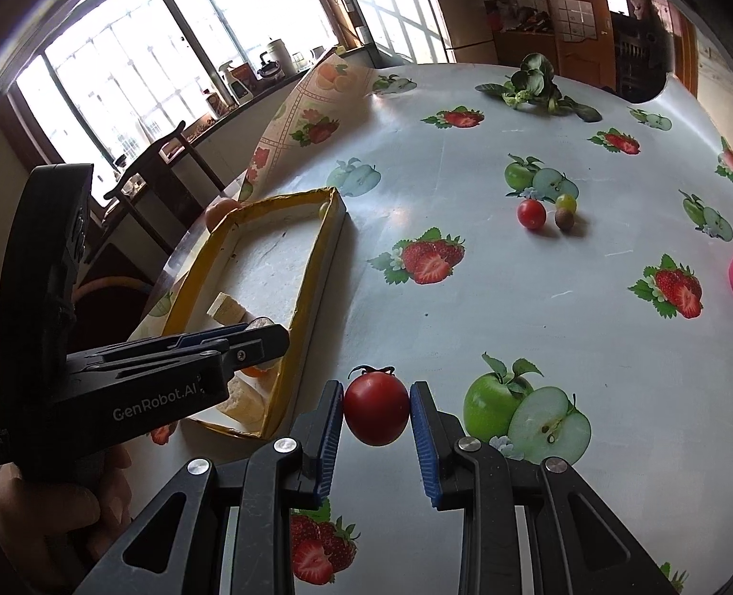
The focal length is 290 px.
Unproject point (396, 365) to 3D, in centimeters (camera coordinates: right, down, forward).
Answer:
(2.3, 5.2, 22.0)

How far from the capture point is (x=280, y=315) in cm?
29.4

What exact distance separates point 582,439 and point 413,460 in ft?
0.372

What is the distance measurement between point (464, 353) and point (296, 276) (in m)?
0.202

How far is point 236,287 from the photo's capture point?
0.354 metres

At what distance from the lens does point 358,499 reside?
16.2cm

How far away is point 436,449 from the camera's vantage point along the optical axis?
75 mm

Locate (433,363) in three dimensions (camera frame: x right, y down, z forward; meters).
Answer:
(0.049, 0.048, 0.210)

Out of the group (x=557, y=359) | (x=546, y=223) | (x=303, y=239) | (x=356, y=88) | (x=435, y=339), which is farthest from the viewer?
(x=356, y=88)

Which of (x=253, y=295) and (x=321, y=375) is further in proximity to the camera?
(x=253, y=295)

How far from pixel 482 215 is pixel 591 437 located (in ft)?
0.771

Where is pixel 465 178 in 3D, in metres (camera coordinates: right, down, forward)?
(0.117, -0.144, 0.319)

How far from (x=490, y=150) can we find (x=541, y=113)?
6.04 inches

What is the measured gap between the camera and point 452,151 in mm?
344

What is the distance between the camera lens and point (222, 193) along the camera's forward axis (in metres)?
0.721

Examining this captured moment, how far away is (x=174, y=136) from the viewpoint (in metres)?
0.901

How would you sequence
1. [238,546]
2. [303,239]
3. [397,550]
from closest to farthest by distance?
1. [238,546]
2. [397,550]
3. [303,239]

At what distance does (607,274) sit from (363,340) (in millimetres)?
226

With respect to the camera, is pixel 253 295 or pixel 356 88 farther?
pixel 356 88

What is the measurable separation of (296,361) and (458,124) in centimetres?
38.8

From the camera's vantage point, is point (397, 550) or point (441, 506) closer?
point (441, 506)

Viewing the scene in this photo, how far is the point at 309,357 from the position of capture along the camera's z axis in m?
0.253

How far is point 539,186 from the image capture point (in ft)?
0.906
